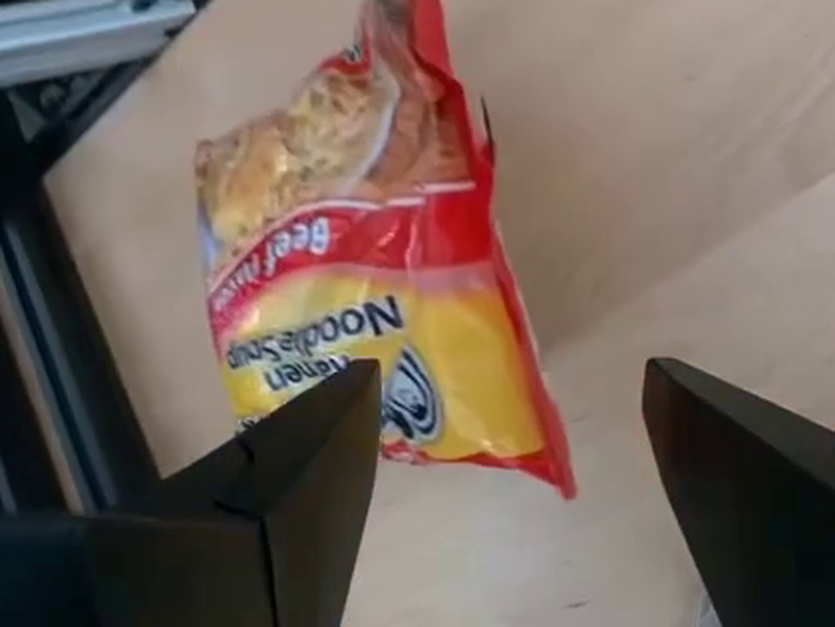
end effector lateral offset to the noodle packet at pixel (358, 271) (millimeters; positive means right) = -30
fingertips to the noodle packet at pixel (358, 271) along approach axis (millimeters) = 37
